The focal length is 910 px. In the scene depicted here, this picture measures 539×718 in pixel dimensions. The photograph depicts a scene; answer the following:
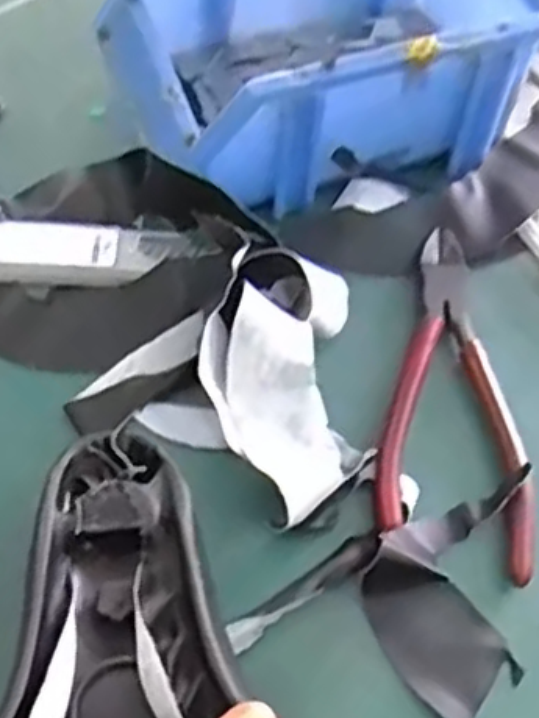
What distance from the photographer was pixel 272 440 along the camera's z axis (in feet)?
1.109

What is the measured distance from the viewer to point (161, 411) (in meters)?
0.363

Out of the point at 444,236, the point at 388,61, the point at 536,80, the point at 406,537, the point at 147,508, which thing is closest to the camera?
the point at 147,508

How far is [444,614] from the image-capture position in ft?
1.062

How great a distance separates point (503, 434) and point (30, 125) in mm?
268

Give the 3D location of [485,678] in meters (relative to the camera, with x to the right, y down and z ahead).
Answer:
(0.077, 0.114, 0.315)

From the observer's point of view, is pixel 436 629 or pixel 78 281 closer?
pixel 436 629

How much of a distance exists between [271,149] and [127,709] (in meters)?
0.233

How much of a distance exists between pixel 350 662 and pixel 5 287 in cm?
21.3

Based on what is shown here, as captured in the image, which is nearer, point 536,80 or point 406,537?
point 406,537

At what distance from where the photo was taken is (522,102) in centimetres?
46.6

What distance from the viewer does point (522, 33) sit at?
380 mm

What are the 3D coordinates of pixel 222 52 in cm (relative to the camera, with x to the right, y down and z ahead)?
(-2.4, -15.4, 47.3)

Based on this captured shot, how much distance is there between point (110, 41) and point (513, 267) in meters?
0.213

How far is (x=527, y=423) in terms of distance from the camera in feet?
1.247

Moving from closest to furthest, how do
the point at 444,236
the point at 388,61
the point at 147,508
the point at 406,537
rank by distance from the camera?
the point at 147,508
the point at 406,537
the point at 388,61
the point at 444,236

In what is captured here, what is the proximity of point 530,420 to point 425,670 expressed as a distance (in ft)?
0.394

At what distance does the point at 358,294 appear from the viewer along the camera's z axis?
1.304 feet

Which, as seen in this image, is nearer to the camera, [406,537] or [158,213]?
[406,537]

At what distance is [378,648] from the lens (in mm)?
318

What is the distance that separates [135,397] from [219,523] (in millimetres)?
63

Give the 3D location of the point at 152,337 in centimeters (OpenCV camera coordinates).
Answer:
(-4.9, -0.9, 38.1)

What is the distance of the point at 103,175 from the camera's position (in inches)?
16.56
